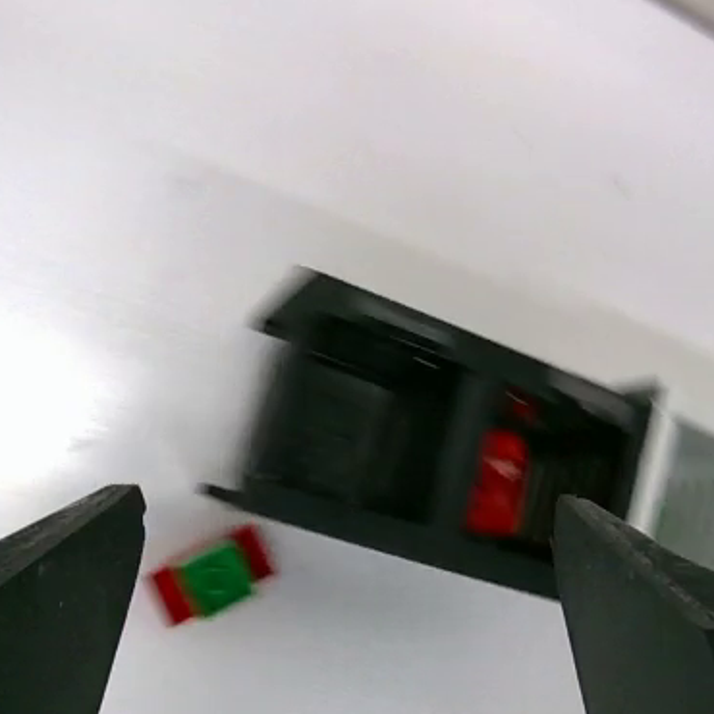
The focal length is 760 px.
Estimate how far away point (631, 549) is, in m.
0.110
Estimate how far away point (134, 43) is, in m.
0.432
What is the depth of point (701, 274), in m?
0.553
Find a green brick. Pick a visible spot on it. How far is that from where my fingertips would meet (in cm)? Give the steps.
Where the fingertips would meet: pixel (343, 509), depth ≈ 14.9 cm
Green brick: pixel (213, 579), depth ≈ 40.4 cm
Ahead = object depth − fingertip depth = 40.4 − 14.9 = 25.5 cm
Right of the fingertips ≈ -8.0 cm
Down from the fingertips ≈ 6.6 cm
Distance = √(ahead² + right² + down²) = √(25.5² + (-8.0)² + 6.6²) = 27.5 cm
